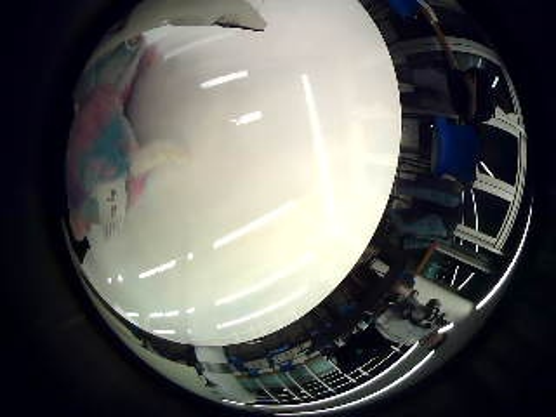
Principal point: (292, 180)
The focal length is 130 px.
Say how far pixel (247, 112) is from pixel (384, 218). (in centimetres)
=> About 215.9 cm apart.
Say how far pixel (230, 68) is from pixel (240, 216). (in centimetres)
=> About 12.5 cm apart.
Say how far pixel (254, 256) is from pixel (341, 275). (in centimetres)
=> About 22.3 cm apart.
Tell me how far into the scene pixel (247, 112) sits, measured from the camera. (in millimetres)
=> About 91 mm from the camera.
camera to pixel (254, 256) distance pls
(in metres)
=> It's about 0.124 m away.
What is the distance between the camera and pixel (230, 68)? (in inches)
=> Maybe 3.0 in.
